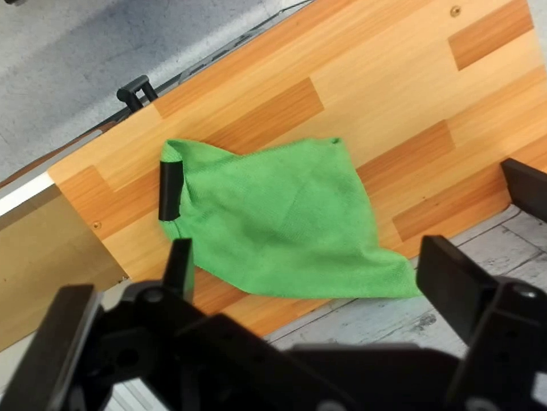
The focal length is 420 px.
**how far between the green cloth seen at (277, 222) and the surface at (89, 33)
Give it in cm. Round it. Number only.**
68

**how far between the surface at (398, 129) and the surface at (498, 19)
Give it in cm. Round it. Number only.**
10

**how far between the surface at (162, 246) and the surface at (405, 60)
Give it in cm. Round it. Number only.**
25

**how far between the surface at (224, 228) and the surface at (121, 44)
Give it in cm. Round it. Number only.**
63

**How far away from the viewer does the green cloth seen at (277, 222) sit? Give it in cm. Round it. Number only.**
31

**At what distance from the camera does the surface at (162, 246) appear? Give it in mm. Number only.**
373

